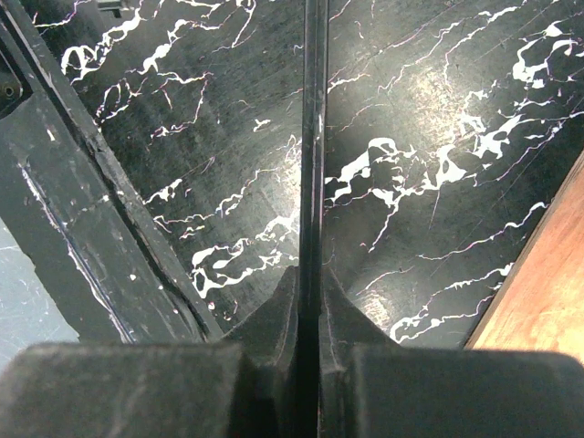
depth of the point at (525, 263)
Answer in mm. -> 279 mm
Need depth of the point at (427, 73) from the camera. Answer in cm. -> 28.1 cm
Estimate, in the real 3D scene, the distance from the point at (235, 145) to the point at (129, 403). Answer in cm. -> 30.8 cm
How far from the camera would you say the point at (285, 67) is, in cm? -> 30.5 cm
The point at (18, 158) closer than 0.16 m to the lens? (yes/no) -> no
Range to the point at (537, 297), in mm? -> 281 mm
